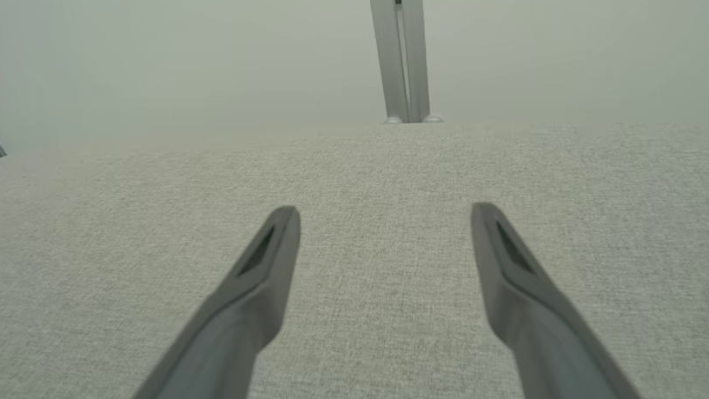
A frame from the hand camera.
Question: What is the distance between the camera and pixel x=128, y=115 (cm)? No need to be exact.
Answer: approximately 88 cm

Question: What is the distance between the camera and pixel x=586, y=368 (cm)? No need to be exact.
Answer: approximately 7 cm

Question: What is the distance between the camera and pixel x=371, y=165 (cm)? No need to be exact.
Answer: approximately 35 cm

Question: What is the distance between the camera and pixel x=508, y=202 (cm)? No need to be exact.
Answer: approximately 28 cm

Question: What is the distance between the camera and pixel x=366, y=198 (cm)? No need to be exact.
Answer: approximately 31 cm

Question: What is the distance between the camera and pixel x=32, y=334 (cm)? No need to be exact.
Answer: approximately 26 cm

